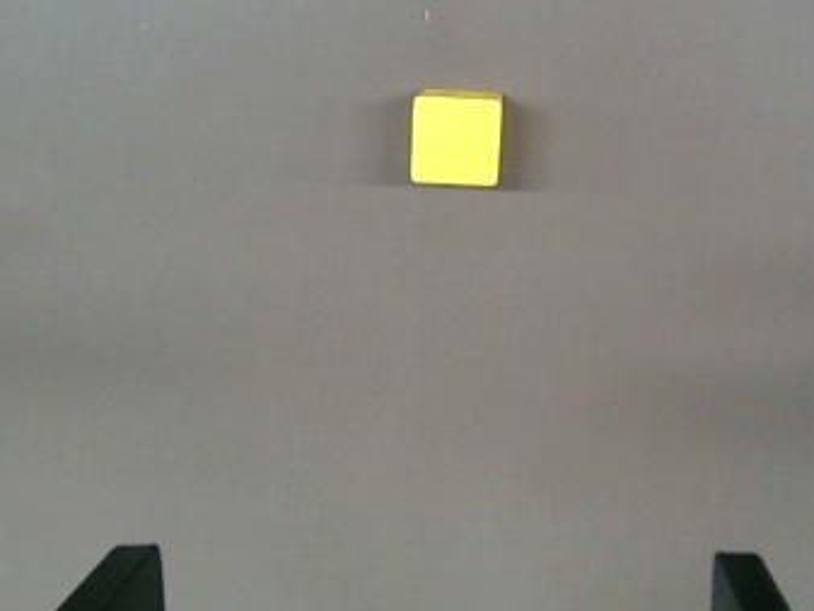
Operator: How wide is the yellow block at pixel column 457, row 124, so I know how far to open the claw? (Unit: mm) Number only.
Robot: 49
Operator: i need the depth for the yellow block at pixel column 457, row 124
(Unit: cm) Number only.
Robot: 52.9
